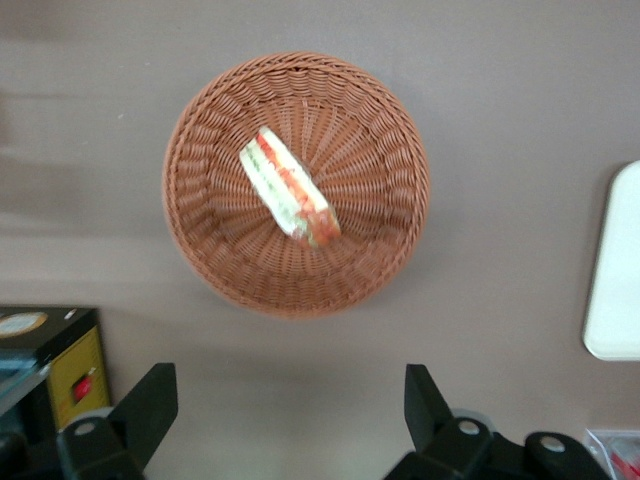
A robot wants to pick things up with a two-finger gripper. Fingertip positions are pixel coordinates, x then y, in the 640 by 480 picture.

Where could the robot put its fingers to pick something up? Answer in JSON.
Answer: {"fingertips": [[261, 223], [324, 168]]}

